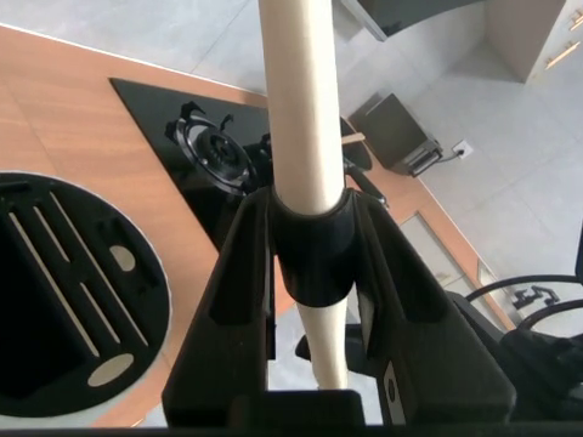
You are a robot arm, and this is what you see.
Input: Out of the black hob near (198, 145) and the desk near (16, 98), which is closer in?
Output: the desk
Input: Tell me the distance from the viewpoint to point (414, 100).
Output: 197 cm
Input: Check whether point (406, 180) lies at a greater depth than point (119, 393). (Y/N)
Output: Y
